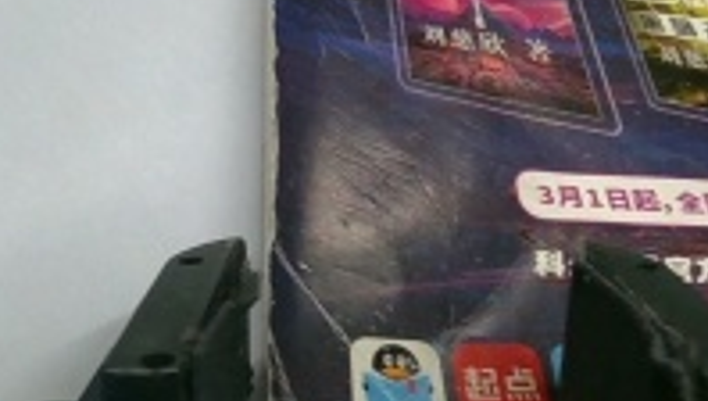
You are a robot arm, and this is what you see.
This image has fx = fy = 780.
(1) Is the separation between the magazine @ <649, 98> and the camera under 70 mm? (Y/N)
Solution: N.
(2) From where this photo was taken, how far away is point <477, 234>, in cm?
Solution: Around 10.7 cm.
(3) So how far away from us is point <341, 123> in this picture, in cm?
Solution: Around 11.9 cm.
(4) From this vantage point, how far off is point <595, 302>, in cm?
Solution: Around 8.6 cm.
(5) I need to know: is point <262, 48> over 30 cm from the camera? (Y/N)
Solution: N.
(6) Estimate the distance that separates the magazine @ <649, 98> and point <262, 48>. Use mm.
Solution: Around 71 mm.
